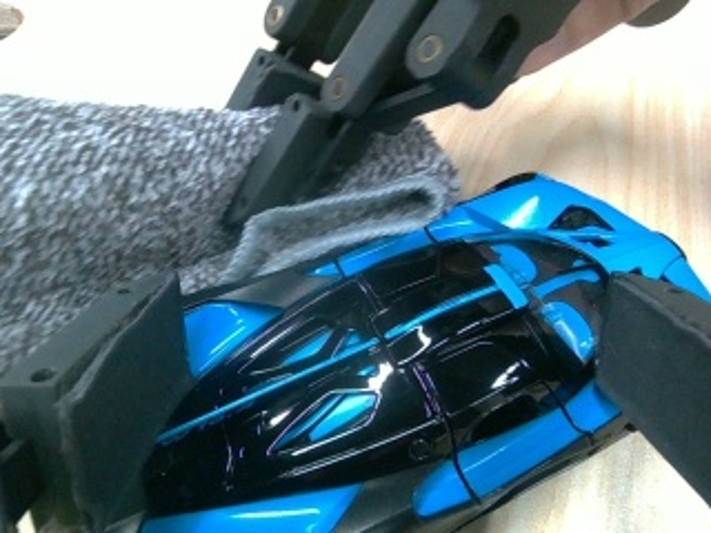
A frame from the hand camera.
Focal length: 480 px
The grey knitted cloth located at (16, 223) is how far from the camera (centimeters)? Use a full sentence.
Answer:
By my estimate, the grey knitted cloth located at (16, 223) is 9 centimetres from the camera.
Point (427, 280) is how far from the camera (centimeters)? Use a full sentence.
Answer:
By my estimate, point (427, 280) is 11 centimetres from the camera.
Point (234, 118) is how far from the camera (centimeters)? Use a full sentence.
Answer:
By my estimate, point (234, 118) is 11 centimetres from the camera.
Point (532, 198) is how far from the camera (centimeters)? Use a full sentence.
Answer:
By my estimate, point (532, 198) is 13 centimetres from the camera.
